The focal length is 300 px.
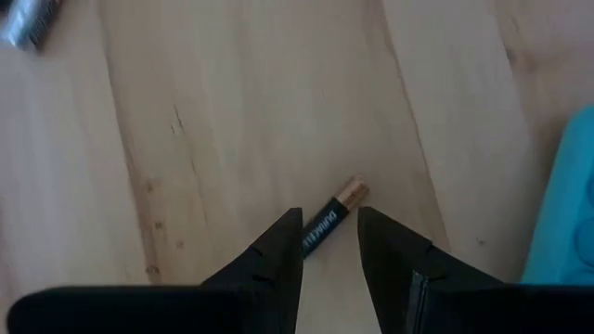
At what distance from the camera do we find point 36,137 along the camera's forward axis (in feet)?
0.506

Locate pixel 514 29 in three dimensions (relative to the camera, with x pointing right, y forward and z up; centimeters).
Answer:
(9.8, 13.5, 6.4)

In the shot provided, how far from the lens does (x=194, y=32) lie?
0.490 ft

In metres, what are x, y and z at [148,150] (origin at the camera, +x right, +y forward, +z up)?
(-0.075, 0.148, 0.009)

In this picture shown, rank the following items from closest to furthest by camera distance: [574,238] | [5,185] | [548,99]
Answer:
[574,238] < [548,99] < [5,185]

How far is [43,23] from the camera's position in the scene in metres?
0.154

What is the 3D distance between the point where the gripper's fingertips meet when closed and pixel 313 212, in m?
0.029

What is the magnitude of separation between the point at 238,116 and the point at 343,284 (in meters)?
0.092

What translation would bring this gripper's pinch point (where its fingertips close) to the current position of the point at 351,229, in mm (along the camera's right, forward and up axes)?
(14, 27, -8)

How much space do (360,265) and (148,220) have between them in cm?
10.3

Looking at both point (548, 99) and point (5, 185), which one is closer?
point (548, 99)

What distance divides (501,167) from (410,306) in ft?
0.322

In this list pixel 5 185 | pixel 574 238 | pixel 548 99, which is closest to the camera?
pixel 574 238

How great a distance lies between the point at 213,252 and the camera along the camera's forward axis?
142 millimetres

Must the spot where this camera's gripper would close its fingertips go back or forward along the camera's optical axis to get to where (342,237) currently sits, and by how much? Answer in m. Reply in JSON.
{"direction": "forward", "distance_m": 0.027}

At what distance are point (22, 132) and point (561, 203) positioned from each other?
247 millimetres

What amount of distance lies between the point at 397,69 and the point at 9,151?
0.659ft

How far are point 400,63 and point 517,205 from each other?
82mm

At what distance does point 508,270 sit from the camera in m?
0.129

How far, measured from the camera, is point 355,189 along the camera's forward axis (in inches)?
5.29

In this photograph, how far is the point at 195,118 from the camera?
0.147 metres

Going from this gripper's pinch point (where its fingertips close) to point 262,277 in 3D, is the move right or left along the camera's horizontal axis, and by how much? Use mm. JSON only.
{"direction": "left", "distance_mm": 17}

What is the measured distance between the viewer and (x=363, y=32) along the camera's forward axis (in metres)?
0.141

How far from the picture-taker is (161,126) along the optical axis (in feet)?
0.485

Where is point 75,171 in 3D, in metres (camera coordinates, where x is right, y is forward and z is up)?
(-0.113, 0.151, -0.001)

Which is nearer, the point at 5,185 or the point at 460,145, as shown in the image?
the point at 460,145

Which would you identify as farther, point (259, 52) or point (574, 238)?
point (259, 52)
